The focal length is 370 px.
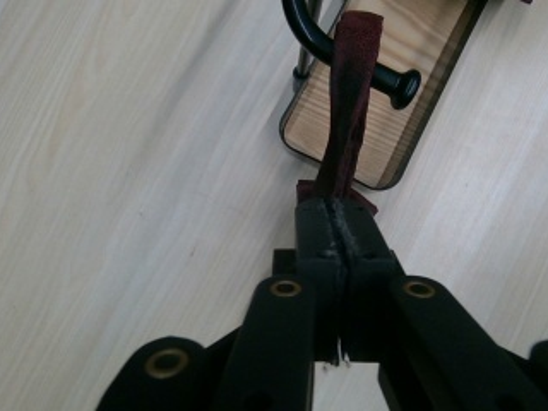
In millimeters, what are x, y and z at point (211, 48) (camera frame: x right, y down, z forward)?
(-51, -130, 311)

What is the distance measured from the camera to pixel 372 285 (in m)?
0.08

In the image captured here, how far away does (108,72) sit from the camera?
314 mm

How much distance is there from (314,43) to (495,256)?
273 millimetres

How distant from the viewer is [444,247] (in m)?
0.29

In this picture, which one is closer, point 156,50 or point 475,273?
point 475,273

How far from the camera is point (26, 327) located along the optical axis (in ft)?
1.02

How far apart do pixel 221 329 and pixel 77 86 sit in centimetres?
23.2

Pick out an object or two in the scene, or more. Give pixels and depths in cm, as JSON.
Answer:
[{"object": "rack hook", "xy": [387, 81], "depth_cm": 9.2}]

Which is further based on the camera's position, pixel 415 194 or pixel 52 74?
pixel 52 74

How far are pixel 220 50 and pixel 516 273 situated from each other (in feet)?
1.00

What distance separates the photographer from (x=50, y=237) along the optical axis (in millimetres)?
311

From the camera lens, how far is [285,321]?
64mm

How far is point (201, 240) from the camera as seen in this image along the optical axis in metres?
0.30

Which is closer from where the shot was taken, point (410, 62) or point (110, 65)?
point (410, 62)

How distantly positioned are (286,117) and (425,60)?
0.12m

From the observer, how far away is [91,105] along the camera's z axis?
0.31 m

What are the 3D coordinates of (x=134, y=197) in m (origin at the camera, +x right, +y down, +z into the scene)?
(-0.113, -0.006, 0.309)
